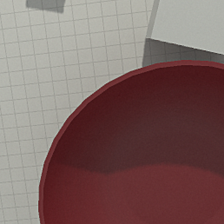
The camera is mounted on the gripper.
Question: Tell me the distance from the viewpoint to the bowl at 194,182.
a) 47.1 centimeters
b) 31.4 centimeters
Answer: b)

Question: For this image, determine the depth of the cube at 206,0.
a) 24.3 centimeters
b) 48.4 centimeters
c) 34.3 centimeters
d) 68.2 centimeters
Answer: a)

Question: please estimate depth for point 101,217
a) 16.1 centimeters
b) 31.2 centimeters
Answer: b)

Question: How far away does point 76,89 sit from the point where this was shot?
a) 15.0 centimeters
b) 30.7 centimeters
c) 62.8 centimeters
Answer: b)

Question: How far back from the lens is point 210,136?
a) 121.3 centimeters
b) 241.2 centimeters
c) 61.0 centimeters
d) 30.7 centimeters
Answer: d)

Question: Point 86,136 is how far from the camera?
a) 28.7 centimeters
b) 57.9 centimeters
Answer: a)

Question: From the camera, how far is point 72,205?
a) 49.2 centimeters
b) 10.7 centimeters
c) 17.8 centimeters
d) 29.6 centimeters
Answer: d)

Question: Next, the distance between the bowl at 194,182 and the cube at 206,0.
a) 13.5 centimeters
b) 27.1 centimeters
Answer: a)

